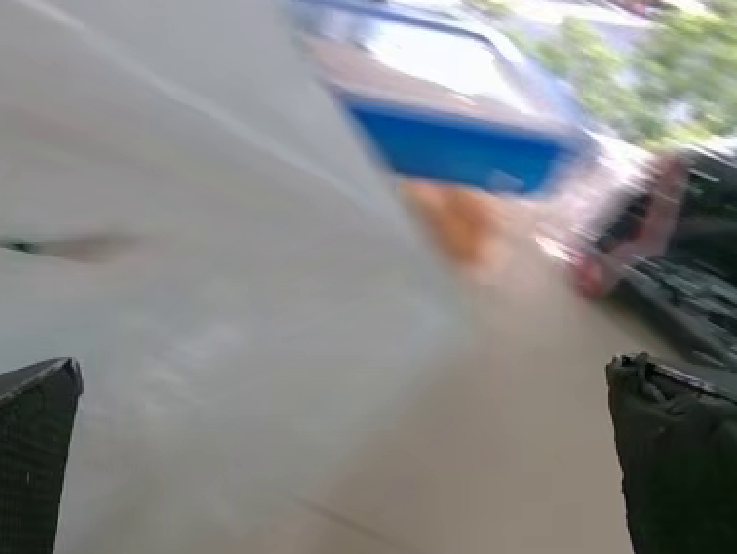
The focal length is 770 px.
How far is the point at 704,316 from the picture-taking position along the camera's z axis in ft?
1.067

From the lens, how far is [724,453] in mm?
76

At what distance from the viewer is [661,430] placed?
8.7 cm

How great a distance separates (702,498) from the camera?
0.260 ft

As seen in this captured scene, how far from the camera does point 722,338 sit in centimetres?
31.9

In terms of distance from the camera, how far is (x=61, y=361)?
0.313 feet
